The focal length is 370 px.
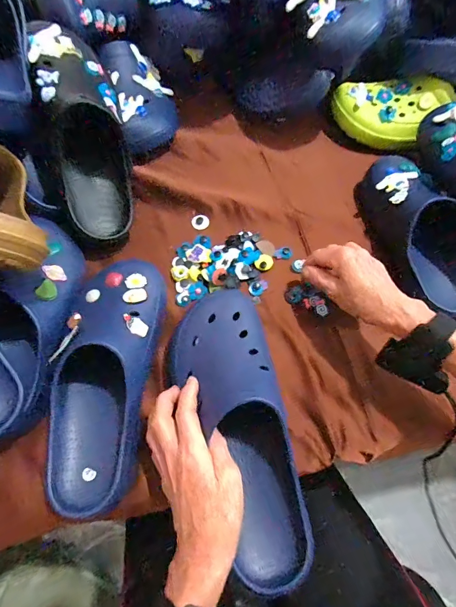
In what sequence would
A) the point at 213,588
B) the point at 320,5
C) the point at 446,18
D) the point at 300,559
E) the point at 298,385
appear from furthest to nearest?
1. the point at 446,18
2. the point at 320,5
3. the point at 298,385
4. the point at 300,559
5. the point at 213,588

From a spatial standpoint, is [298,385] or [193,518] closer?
[193,518]

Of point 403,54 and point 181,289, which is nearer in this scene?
point 181,289

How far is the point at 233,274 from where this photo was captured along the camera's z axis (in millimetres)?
490

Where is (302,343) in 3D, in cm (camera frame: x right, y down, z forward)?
(9.3, 5.0, 45.8)

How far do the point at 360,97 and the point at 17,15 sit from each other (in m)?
0.49

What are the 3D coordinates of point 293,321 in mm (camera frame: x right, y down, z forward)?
(84, 23, 472)

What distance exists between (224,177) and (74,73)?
243 mm

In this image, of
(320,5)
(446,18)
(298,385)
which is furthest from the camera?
(446,18)

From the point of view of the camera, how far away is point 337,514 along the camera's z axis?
490 mm

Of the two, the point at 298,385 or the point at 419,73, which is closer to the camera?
the point at 298,385

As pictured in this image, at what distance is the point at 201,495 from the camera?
302 millimetres

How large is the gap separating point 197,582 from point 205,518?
0.04 m

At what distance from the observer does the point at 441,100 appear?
566 millimetres

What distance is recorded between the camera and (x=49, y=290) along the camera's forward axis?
0.42 m

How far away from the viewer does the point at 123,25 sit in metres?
0.56

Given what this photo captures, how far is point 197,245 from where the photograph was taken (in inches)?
20.05

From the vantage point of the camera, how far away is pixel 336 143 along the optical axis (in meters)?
0.62

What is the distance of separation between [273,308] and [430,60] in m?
0.46

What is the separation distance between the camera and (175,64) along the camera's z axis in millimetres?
598

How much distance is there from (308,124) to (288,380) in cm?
43.5

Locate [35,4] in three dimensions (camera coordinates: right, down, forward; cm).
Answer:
(-24.4, -38.0, 46.4)

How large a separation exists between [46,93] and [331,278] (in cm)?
39.7
